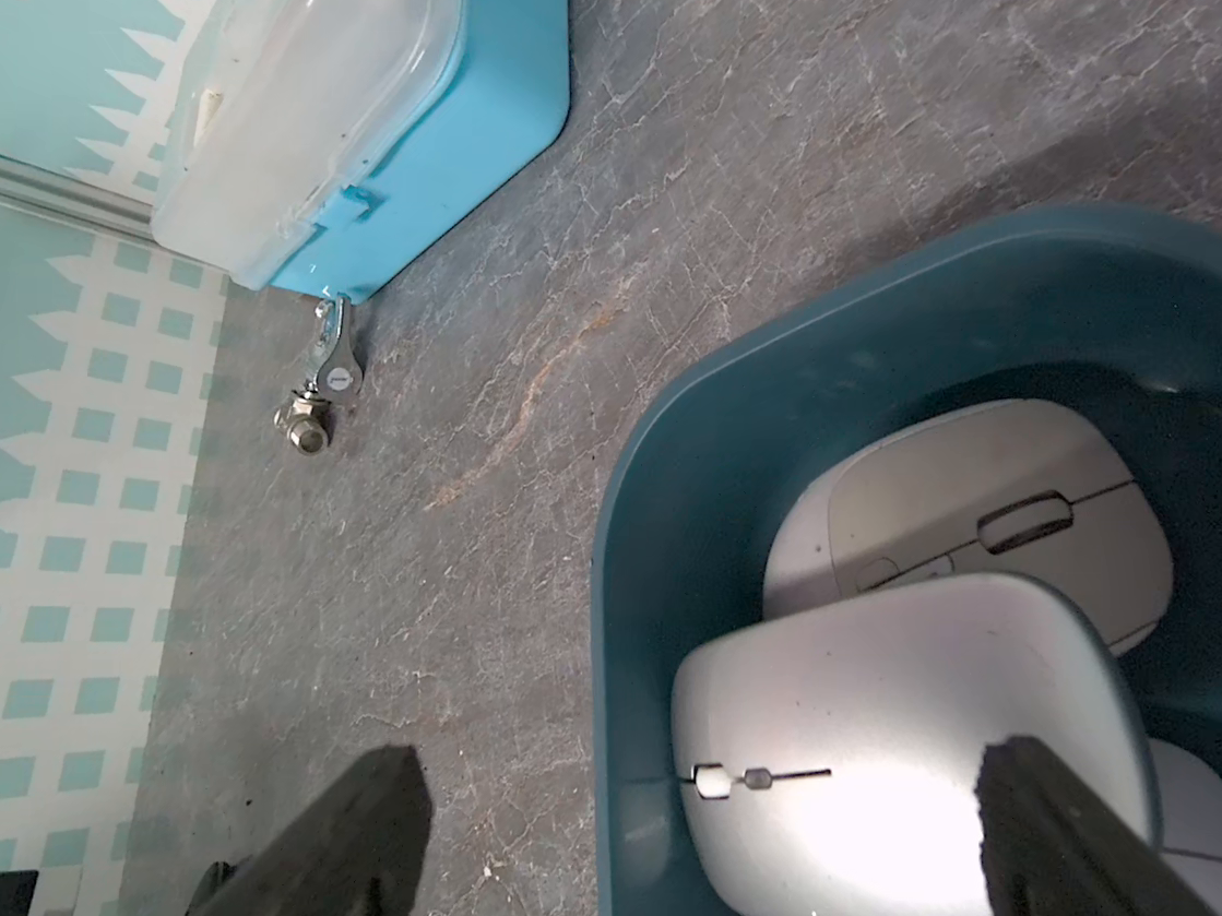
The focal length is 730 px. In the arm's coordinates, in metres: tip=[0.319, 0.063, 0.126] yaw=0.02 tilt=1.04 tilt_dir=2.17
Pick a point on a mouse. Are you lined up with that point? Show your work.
Mouse: pixel (843, 710)
Spot straight below the gripper: (913, 766)
Gap right in the image ≈ -0.013 m
Gap up in the image ≈ 0.008 m
Image right, in the arm's axes = (cos(yaw), sin(yaw)) = (cos(0.02), sin(0.02)) = (1.000, 0.020)
Image up, in the arm's axes = (-sin(yaw), cos(yaw)) = (-0.020, 1.000)
Move = gap right × image right + gap up × image up = -0.013 × (1.000, 0.020) + 0.008 × (-0.020, 1.000) = (-0.013, 0.008) m
Target = tip + move = (0.319, 0.063) + (-0.013, 0.008) = (0.306, 0.071) m
Length of the move = √((-0.013)² + 0.008²) = 0.015 m
Lined up (within 0.02 m)? 0.015 < 0.02, so yes
